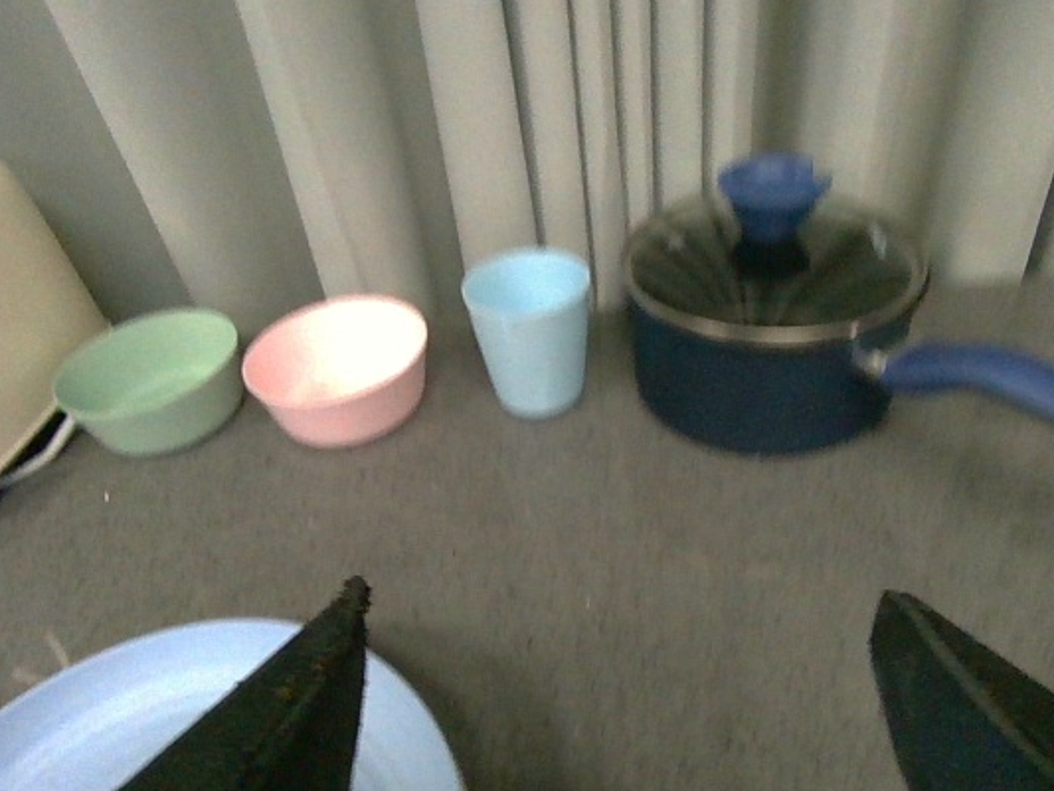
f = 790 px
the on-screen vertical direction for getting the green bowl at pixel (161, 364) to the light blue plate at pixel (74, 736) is down
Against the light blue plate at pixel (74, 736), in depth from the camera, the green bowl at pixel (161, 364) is farther.
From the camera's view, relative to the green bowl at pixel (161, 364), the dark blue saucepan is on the right.
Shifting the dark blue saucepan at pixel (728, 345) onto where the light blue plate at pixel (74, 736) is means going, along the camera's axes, 28.6 cm left, 17.0 cm down and 6.6 cm back.
